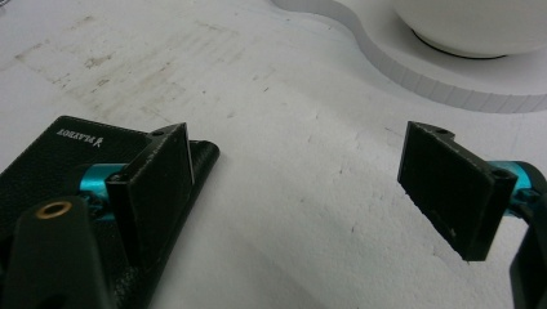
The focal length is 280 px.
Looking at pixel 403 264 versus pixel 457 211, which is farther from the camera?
pixel 403 264

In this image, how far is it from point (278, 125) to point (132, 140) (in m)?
0.087

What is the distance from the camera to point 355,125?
0.175m

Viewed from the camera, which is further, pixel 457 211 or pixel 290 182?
pixel 290 182

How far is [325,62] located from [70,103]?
0.190 meters

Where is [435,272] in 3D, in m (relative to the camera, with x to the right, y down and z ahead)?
(0.073, 0.053, 0.125)

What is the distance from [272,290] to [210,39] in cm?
20.0

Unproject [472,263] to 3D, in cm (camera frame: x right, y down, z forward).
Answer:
(9.0, 5.0, 12.6)

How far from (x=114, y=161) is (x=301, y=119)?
0.367 feet

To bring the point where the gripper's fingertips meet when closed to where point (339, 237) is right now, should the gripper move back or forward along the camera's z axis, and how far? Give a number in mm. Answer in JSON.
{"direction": "forward", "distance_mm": 24}

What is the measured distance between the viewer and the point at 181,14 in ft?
0.860

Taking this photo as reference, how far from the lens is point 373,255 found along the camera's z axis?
0.130 m

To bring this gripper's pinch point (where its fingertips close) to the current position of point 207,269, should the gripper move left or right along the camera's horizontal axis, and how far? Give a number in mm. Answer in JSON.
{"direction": "left", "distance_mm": 40}

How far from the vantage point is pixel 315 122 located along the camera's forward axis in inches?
6.99

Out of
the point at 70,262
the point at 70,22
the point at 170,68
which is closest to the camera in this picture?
the point at 70,262

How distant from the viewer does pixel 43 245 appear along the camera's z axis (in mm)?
54

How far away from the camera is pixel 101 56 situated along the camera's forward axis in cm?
23.3

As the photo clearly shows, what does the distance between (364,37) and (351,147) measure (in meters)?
0.096

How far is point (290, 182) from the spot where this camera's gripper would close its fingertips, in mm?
44

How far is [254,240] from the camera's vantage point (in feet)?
0.454

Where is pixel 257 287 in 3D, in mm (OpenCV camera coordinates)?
(-7, 60, 126)

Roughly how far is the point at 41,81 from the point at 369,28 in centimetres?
25.6

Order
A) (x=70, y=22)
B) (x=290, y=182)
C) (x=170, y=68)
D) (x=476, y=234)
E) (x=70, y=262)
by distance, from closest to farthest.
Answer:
(x=70, y=262) → (x=476, y=234) → (x=290, y=182) → (x=170, y=68) → (x=70, y=22)

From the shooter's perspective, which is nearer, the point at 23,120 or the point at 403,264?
the point at 403,264

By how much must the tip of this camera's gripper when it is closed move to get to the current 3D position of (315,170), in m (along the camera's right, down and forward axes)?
(0.015, 0.003, 0.046)

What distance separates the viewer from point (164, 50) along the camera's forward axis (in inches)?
9.09

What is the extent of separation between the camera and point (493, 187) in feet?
0.220
